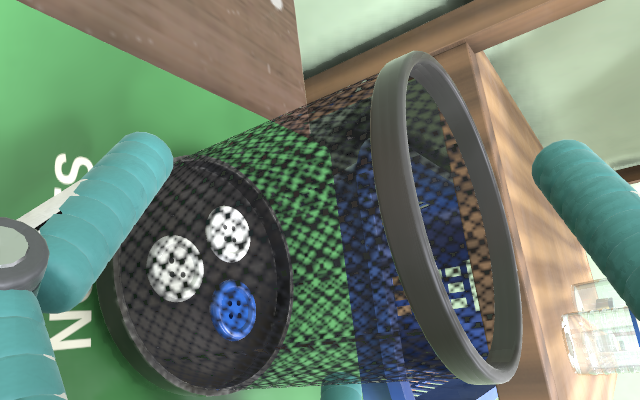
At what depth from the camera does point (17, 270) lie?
6.6 centimetres

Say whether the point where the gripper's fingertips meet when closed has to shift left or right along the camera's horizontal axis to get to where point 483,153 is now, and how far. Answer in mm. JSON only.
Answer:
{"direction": "right", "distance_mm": 45}

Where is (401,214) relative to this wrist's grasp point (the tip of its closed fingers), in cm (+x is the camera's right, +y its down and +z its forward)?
(0.7, -1.1, -4.7)

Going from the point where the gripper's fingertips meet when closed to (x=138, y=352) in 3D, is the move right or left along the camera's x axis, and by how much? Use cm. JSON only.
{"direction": "left", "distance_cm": 5.8}

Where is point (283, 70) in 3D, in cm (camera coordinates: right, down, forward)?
(-2.2, -7.7, 27.4)

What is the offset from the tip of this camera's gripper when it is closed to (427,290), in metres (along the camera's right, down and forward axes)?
(0.012, 0.002, -0.047)

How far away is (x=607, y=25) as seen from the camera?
528 millimetres

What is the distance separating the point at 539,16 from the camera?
0.41 m

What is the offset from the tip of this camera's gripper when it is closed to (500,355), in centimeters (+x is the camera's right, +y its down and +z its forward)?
(3.8, 2.5, -1.3)

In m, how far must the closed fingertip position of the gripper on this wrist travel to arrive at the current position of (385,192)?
0.05

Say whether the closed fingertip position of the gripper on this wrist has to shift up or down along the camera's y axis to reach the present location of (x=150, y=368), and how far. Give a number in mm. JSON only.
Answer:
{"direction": "down", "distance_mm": 34}

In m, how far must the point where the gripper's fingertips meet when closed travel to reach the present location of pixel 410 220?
0.05

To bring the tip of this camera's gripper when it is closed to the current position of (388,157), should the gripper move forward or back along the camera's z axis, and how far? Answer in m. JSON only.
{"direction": "back", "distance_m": 0.044}

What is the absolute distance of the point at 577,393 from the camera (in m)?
0.46

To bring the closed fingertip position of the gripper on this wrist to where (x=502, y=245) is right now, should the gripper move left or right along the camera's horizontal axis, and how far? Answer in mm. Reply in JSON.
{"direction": "right", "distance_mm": 50}

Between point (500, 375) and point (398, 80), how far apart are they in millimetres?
66

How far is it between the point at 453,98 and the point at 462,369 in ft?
0.26

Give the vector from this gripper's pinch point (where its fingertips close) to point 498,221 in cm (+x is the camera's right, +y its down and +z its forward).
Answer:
(5.0, -0.7, 1.9)

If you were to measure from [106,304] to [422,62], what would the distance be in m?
0.11

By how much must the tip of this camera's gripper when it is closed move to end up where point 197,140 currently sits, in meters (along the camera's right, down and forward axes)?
(-0.056, -0.037, 0.053)
